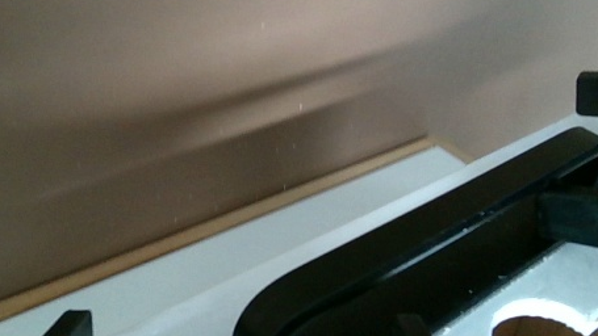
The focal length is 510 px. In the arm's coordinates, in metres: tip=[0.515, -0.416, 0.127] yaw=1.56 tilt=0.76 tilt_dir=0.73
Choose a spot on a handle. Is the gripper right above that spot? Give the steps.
Handle: at (430, 232)
Going straight down, the gripper lands at: (242, 325)
Offset right in the picture ~ 0.057 m
Offset up in the picture ~ 0.028 m
Picture right, in the arm's axes = (cos(yaw), sin(yaw)) = (cos(1.56), sin(1.56)) = (0.011, 1.000)
Picture up, in the arm's axes = (-sin(yaw), cos(yaw)) = (-1.000, 0.011)
Move = offset right * picture right + offset up * picture up = 0.057 * (0.011, 1.000) + 0.028 * (-1.000, 0.011) = (-0.027, 0.057) m
Goal = tip + move = (0.515, -0.416) + (-0.027, 0.057) = (0.488, -0.359) m
Distance to move = sqrt((-0.027)**2 + 0.057**2) = 0.063 m
Lined up (within 0.02 m)? 0.063 >= 0.02, so no
